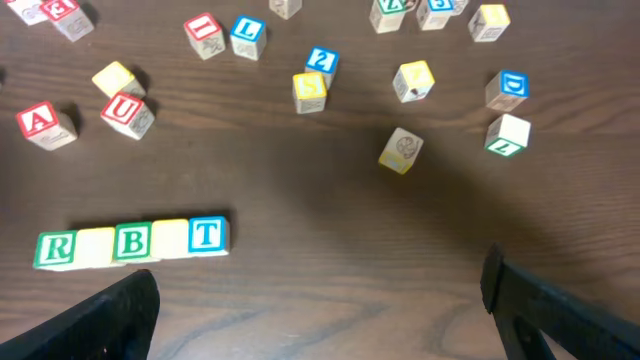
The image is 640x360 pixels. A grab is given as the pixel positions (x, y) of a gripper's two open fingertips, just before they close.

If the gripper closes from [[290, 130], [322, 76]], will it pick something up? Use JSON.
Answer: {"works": false, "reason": "finger_hits_object"}

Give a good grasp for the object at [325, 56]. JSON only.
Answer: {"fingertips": [[288, 79], [337, 95]]}

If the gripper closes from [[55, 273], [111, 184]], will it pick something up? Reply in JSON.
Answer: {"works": false, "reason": "off_balance"}

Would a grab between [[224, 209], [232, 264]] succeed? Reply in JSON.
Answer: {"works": false, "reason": "off_balance"}

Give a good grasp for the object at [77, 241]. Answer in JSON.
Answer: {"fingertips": [[144, 274], [146, 216]]}

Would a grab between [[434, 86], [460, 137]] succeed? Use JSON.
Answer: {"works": false, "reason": "slips"}

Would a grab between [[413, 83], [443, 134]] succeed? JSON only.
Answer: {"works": false, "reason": "finger_hits_object"}

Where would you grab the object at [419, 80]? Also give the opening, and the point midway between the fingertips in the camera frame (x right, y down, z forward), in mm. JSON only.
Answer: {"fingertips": [[397, 63], [423, 112]], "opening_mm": 68, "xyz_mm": [106, -105, 369]}

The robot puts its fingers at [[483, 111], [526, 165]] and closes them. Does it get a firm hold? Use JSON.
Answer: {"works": true}

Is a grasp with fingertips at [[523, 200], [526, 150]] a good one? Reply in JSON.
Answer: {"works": false, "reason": "misses"}

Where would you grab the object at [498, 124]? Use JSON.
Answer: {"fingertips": [[478, 108], [526, 172]]}

